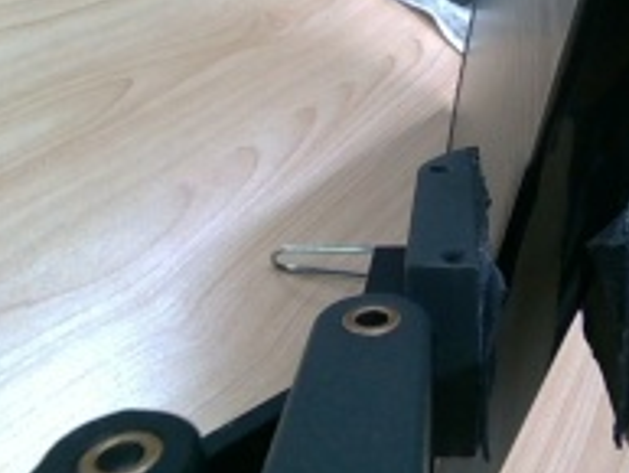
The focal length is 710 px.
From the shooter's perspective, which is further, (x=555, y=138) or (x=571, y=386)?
(x=571, y=386)

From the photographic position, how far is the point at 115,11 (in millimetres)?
381

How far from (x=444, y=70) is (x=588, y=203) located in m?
0.387

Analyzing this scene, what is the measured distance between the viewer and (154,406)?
0.274 metres

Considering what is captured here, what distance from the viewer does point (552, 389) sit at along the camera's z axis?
328mm

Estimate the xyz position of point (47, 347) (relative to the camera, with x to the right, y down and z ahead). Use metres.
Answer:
(-0.090, 0.038, 0.272)

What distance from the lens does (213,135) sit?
0.354 metres

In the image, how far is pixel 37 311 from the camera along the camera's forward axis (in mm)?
278

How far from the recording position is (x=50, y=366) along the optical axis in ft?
0.880

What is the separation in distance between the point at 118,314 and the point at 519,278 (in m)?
0.220

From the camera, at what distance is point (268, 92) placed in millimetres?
384

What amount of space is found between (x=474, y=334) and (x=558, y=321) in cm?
1.7

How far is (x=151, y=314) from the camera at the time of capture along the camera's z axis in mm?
290

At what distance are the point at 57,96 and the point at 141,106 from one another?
35 mm

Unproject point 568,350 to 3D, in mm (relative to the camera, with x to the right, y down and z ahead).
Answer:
(129, 58, 345)

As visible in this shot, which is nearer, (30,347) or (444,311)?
(444,311)
